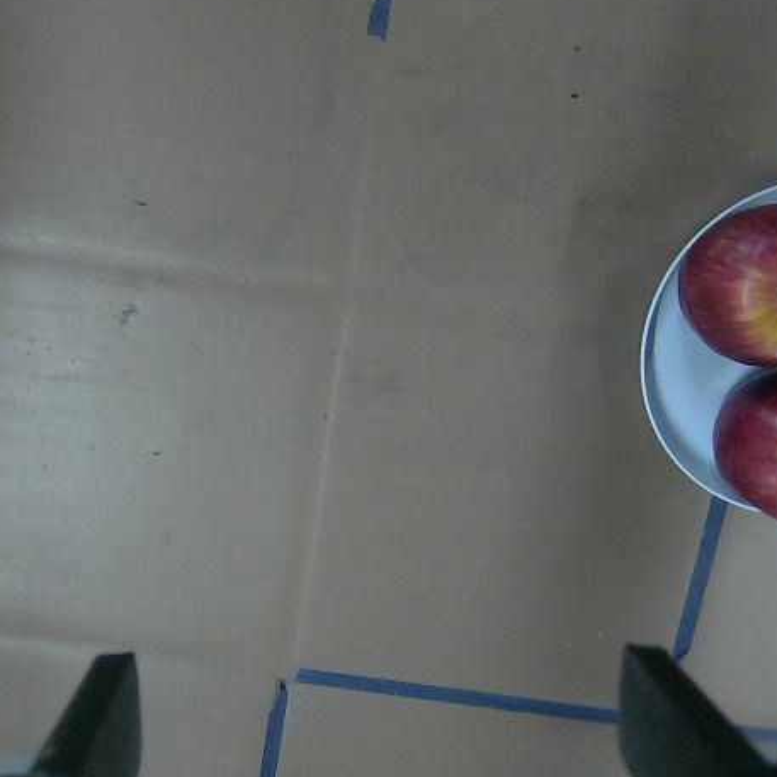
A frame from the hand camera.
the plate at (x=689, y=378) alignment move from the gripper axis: right: 19.7cm and up: 3.4cm
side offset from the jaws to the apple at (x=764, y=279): right: 19.6cm
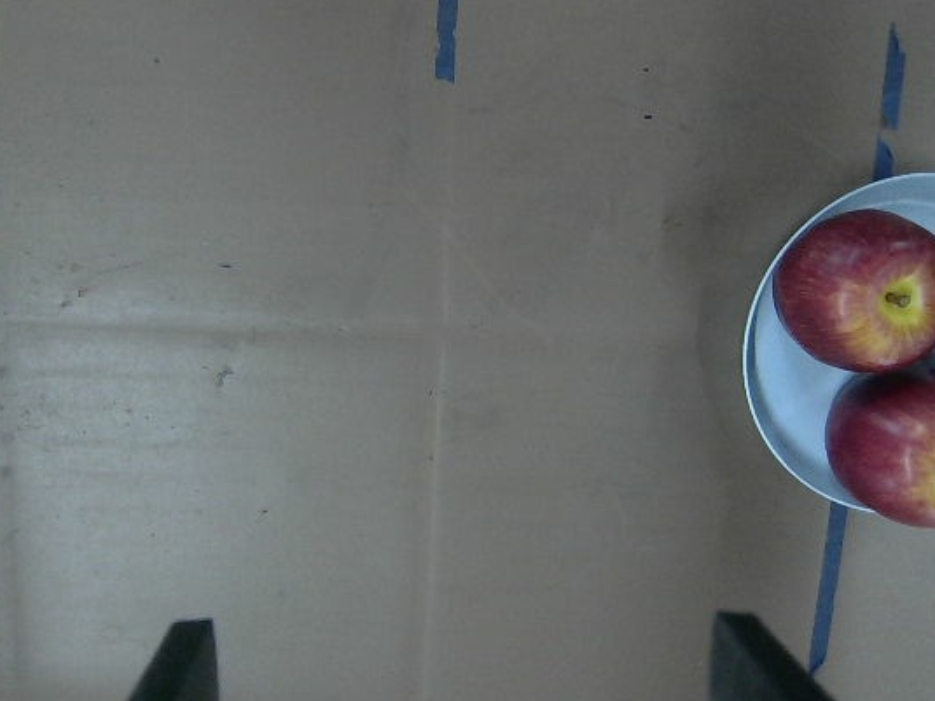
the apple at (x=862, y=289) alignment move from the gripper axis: right: 20.2cm and up: 6.3cm
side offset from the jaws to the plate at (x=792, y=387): right: 20.5cm
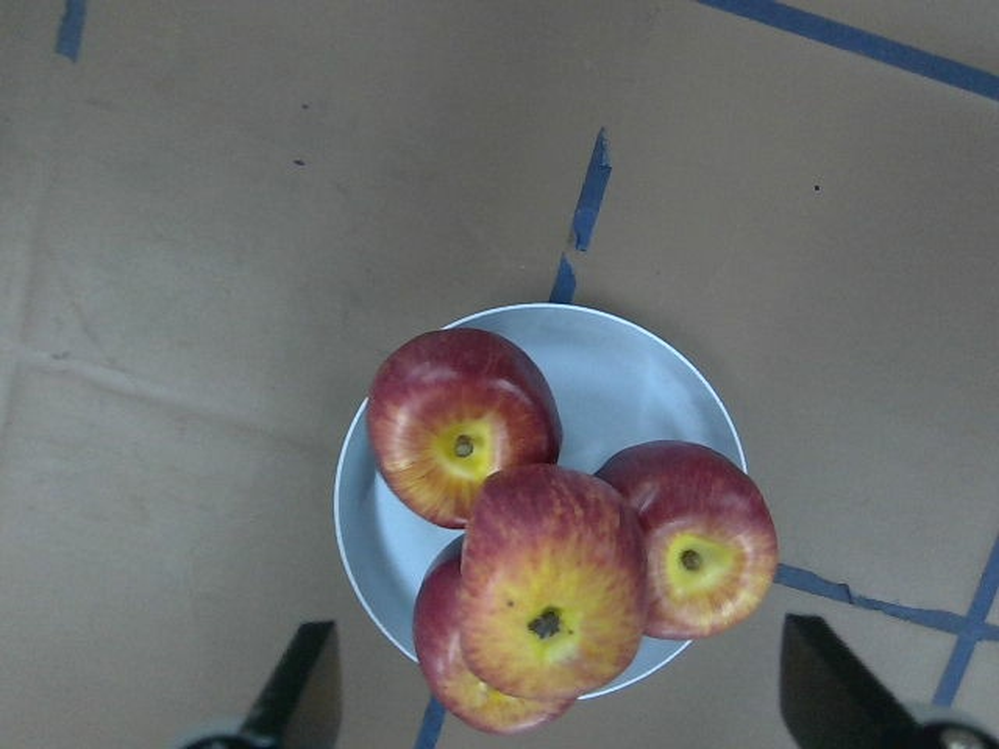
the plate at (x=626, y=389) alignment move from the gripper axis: right: 4.3cm and up: 3.6cm
